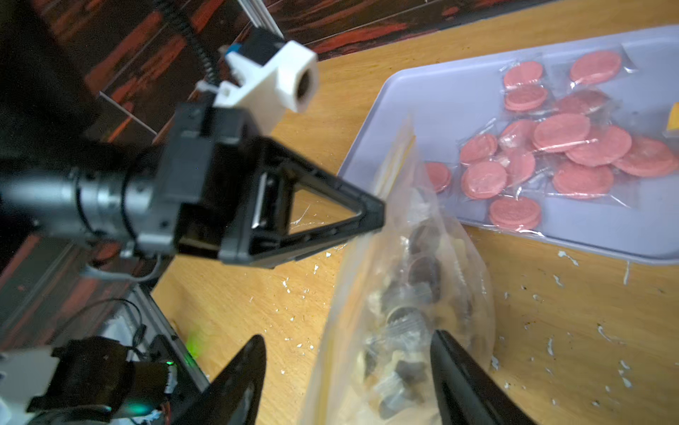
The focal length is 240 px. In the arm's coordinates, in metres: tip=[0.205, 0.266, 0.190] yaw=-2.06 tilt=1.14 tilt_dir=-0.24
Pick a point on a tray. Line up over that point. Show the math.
Tray: at (449, 96)
Spot straight below the gripper: (434, 373)
Error right in the image: about 0.098 m
Error up in the image: about 0.349 m
Image right, in the arm's axes = (cos(yaw), sin(yaw)) = (cos(-2.06), sin(-2.06)) = (-0.470, -0.883)
Image up, in the arm's axes = (-sin(yaw), cos(yaw)) = (0.883, -0.470)
Move = error right * image right + error up * image up = 0.098 * (-0.470, -0.883) + 0.349 * (0.883, -0.470) = (0.262, -0.251) m
Goal = tip + move = (0.205, 0.266) + (0.262, -0.251) = (0.467, 0.015) m
Distance to move = sqrt(0.262^2 + (-0.251)^2) = 0.363 m
Lined up to begin with (within 0.02 m)? 0.363 >= 0.02, so no
